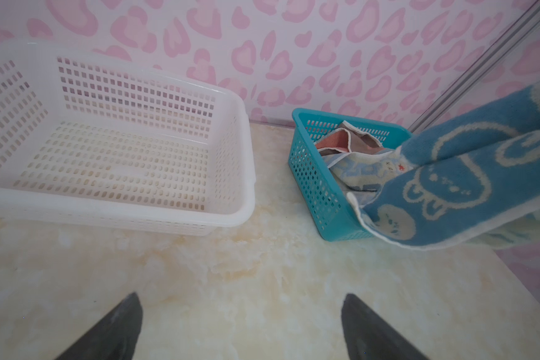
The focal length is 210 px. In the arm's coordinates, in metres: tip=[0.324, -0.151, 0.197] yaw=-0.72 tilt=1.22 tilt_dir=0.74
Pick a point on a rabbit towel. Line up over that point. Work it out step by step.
Rabbit towel: at (453, 181)
Going straight down, the gripper lands at: (189, 355)
Offset right in the image ≈ 0.242 m
Offset up in the image ≈ 0.127 m
Image right, in the arm's axes = (cos(yaw), sin(yaw)) = (cos(-0.72), sin(-0.72)) = (0.752, -0.659)
Image up, in the arm's axes = (-sin(yaw), cos(yaw)) = (0.659, 0.752)
Move = offset right · image right + offset up · image up = 0.242 · (0.752, -0.659) + 0.127 · (0.659, 0.752) = (0.266, -0.064) m
Goal = tip + move = (0.324, -0.151) + (0.266, -0.064) = (0.590, -0.215) m
Distance to move = √(0.266² + (-0.064)²) = 0.274 m
Already lined up (within 0.02 m)? 0.274 ≥ 0.02, so no
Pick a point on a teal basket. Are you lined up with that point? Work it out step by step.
Teal basket: at (310, 174)
Going straight down, the gripper lands at: (189, 355)
Offset right in the image ≈ 0.175 m
Offset up in the image ≈ 0.243 m
Image right, in the arm's axes = (cos(yaw), sin(yaw)) = (cos(-0.72), sin(-0.72)) = (0.752, -0.659)
Image up, in the arm's axes = (-sin(yaw), cos(yaw)) = (0.659, 0.752)
Move = offset right · image right + offset up · image up = 0.175 · (0.752, -0.659) + 0.243 · (0.659, 0.752) = (0.292, 0.067) m
Goal = tip + move = (0.324, -0.151) + (0.292, 0.067) = (0.616, -0.084) m
Distance to move = √(0.292² + 0.067²) = 0.300 m
Lined up (within 0.02 m)? 0.300 ≥ 0.02, so no
